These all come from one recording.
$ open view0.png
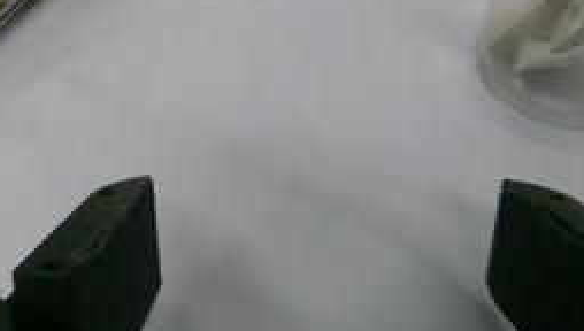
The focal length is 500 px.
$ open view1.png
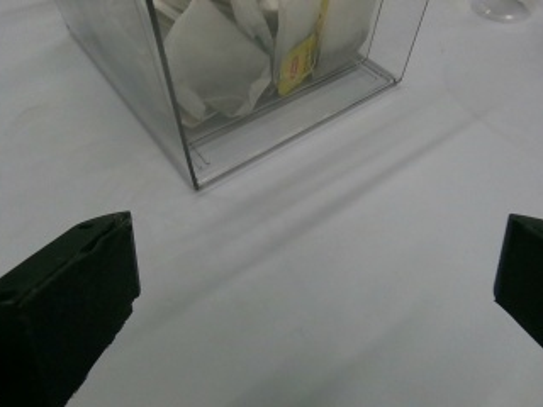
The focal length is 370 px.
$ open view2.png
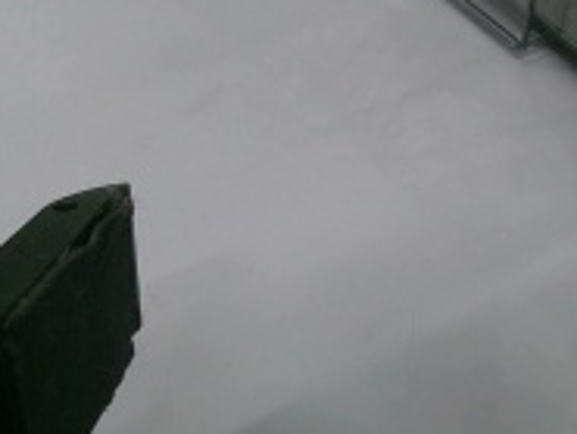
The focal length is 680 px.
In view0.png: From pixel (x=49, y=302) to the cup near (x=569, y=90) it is 13.8 centimeters.
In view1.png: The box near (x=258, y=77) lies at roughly 20.5 centimeters from the camera.
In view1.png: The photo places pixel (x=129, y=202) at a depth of 18.7 centimeters.
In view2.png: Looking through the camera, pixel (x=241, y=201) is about 15.4 centimeters away.
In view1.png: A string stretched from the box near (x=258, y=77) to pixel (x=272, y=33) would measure 2.5 centimeters.
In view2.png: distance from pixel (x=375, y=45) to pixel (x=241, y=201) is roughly 6.3 centimeters
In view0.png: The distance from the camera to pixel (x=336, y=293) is 11.0 centimeters.
